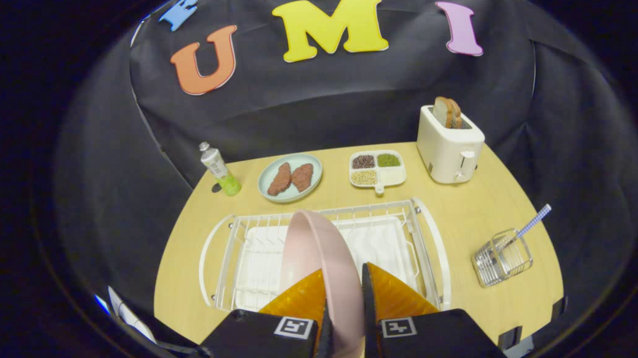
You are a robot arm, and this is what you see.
The depth of the bench @ (476,214) is 35.8 cm.
Straight-line distance, the bench @ (476,214) to the surface at (338,62): 65.8 cm.
Along the camera's viewing axis, the surface at (397,298) is 8.2 cm out.
From the look of it, the surface at (514,217) is 30.4 cm from the camera.
